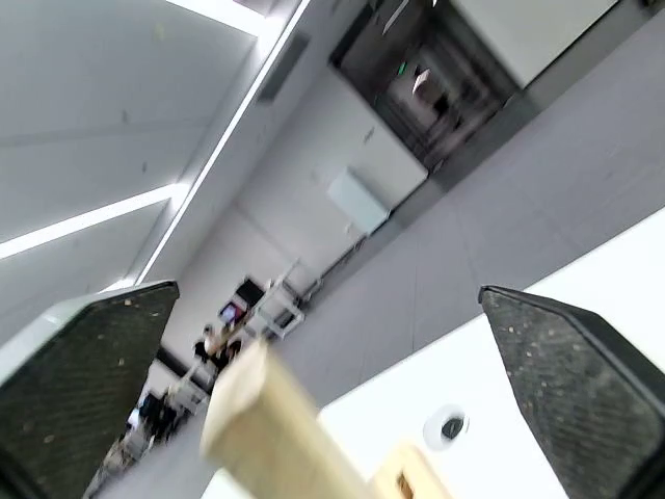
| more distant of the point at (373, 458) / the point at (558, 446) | point at (373, 458) |
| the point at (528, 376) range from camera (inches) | 2.9 |
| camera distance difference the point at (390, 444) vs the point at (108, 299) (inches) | 12.0 |
